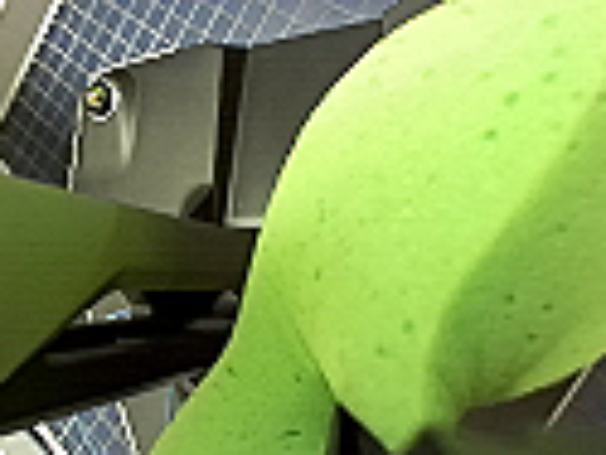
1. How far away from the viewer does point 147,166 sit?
0.523 m.
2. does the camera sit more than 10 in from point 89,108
Yep
